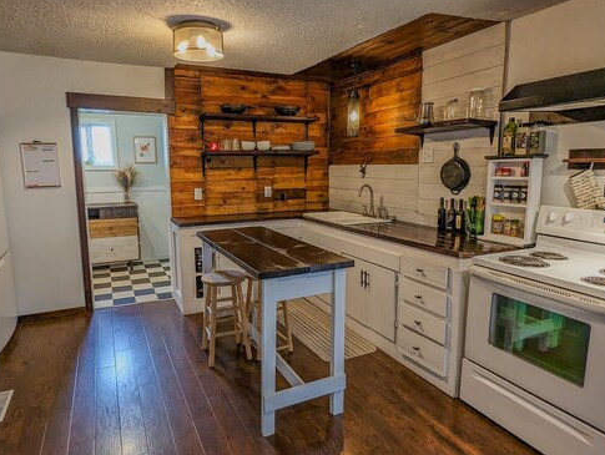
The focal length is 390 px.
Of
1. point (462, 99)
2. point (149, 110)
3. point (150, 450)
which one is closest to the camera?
point (150, 450)

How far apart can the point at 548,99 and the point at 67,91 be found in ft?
11.9

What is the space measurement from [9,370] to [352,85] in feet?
12.7

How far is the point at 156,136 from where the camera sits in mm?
5687

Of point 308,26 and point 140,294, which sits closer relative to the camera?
point 308,26

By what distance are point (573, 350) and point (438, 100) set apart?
80.2 inches

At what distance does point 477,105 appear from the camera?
2.74 metres

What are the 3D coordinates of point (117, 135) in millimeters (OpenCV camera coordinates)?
(-2689, -1343, 5440)

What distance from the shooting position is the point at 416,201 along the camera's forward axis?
3.42 meters

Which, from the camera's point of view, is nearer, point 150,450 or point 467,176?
point 150,450

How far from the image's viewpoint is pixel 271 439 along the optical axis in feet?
6.67

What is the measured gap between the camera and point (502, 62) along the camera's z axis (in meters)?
2.67

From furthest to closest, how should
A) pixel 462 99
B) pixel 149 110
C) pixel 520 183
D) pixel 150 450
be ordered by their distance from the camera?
pixel 149 110, pixel 462 99, pixel 520 183, pixel 150 450

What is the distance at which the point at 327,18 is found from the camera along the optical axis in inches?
99.2

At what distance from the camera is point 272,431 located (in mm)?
2070

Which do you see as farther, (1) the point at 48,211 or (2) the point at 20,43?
(1) the point at 48,211

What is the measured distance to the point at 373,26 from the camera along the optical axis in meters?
2.69

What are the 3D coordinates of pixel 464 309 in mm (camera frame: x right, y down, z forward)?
(945, 481, 2377)

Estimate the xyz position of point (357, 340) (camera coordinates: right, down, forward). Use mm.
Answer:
(430, 907, 3183)

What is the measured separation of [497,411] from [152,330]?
8.40ft

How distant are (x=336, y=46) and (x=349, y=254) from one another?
5.59 feet

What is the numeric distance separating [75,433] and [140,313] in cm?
170

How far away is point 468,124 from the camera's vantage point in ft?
8.73
